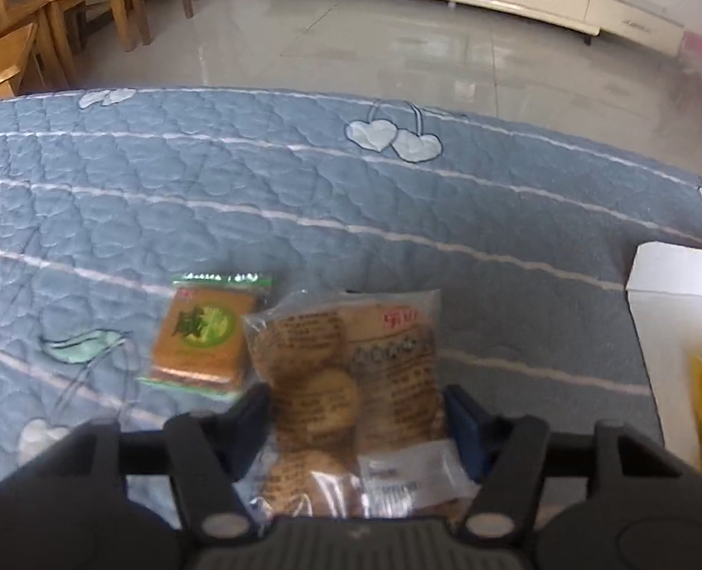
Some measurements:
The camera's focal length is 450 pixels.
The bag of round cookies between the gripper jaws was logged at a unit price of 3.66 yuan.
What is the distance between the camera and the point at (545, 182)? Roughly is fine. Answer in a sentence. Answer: From the viewpoint of this photo, the point at (545, 182) is 26cm away.
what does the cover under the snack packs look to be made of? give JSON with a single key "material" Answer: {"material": "quilted fabric"}
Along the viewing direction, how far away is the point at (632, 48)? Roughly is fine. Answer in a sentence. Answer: Measured from the camera, the point at (632, 48) is 181cm away.
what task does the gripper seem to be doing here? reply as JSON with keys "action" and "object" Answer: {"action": "grasping", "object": "clear bag of round cookies"}
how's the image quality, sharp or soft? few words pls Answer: soft and a bit blurry
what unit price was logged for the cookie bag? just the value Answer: 3.66 yuan
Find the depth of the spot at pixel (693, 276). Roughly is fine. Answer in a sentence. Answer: The camera is separated from the spot at pixel (693, 276) by 20cm.
